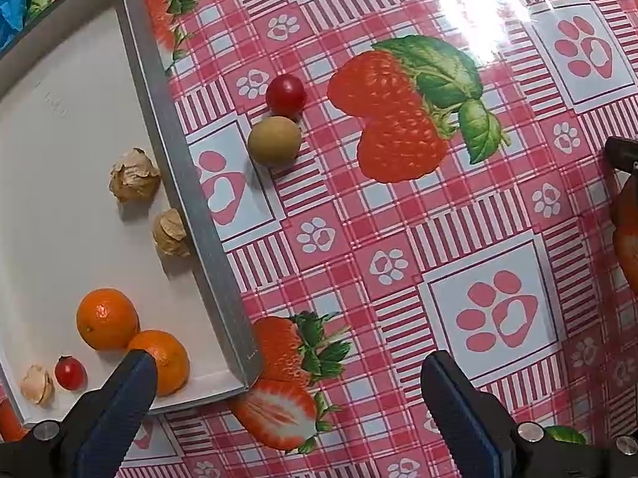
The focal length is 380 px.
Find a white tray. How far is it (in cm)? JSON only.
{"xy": [76, 93], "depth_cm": 22.3}
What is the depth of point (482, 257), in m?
0.179
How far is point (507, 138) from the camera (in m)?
0.172
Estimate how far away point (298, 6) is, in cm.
19.1
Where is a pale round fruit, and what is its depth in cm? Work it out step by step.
Position in the image: (276, 136)
Opposite edges: (247, 141), (301, 141)
Span in pixels = 301 - 247 = 54 px
Actual span ≈ 2.7 cm
Distance = focal length × actual span / span in pixels = 380 × 2.7 / 54 = 19.0 cm
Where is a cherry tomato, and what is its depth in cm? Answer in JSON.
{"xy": [285, 95], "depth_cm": 18.0}
